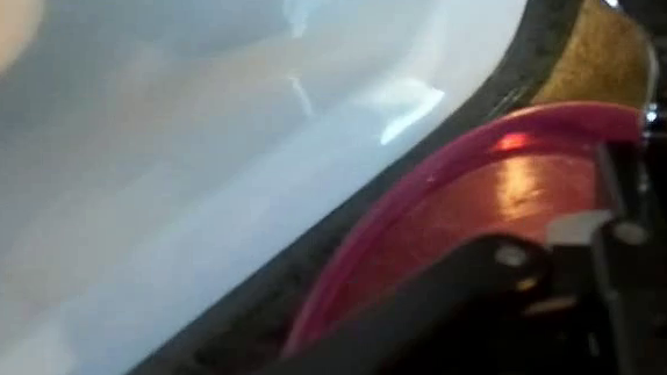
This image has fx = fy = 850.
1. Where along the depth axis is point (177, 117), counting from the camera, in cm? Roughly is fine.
39 cm
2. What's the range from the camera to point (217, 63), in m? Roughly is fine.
0.39 m
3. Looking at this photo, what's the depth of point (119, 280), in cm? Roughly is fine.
25 cm
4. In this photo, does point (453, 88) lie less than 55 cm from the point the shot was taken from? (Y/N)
Y
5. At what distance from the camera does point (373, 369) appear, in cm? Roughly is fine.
10 cm
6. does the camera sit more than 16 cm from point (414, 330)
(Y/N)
N
